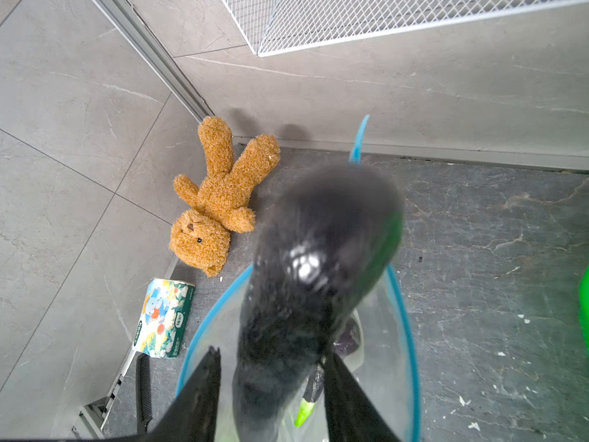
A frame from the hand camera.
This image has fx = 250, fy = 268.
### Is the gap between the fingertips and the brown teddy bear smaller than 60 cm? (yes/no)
yes

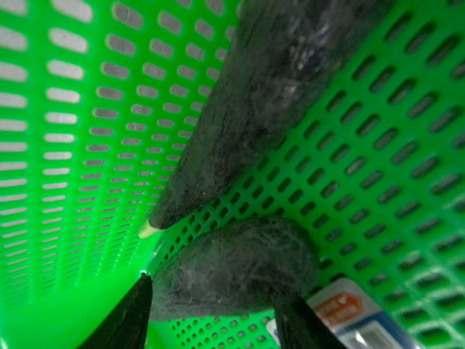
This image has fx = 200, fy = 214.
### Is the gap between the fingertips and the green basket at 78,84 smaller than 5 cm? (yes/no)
no

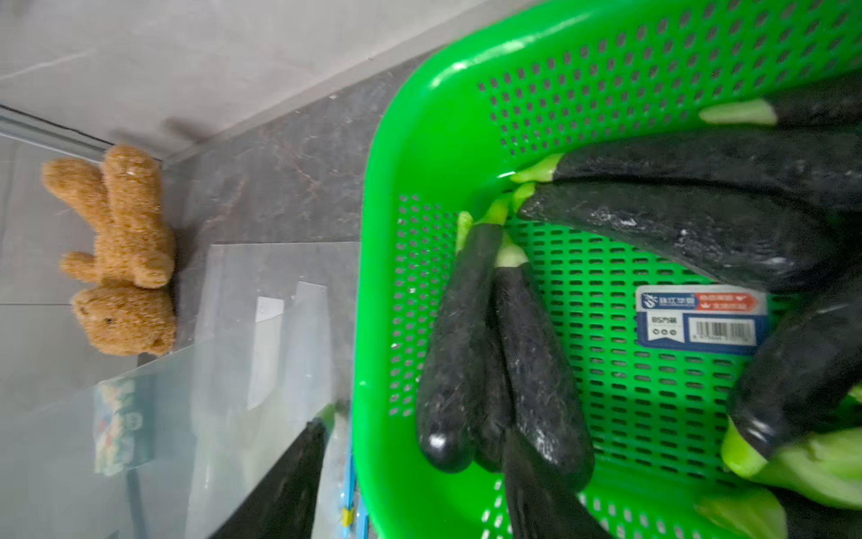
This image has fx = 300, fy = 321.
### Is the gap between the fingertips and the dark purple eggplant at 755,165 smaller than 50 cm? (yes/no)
yes

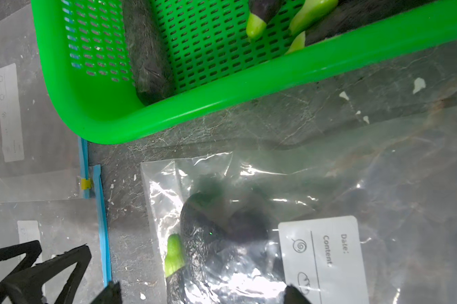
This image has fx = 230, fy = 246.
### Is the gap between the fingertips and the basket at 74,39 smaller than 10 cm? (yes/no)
no

